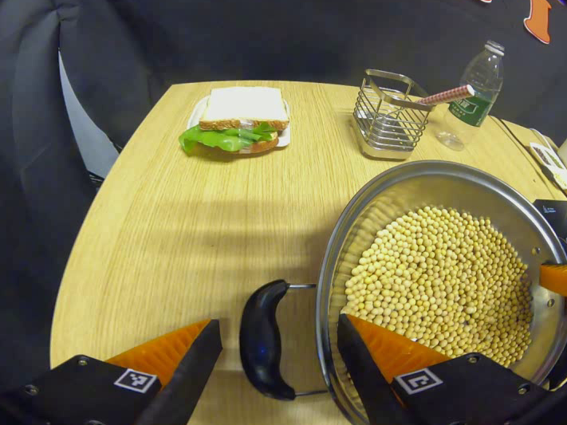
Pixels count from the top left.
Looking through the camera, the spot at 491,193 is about 19.2 centimetres away.
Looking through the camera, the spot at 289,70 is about 45.4 centimetres away.
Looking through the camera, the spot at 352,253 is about 18.8 centimetres away.
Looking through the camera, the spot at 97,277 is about 17.7 centimetres away.
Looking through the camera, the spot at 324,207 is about 24.5 centimetres away.
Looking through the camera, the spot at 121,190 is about 23.7 centimetres away.
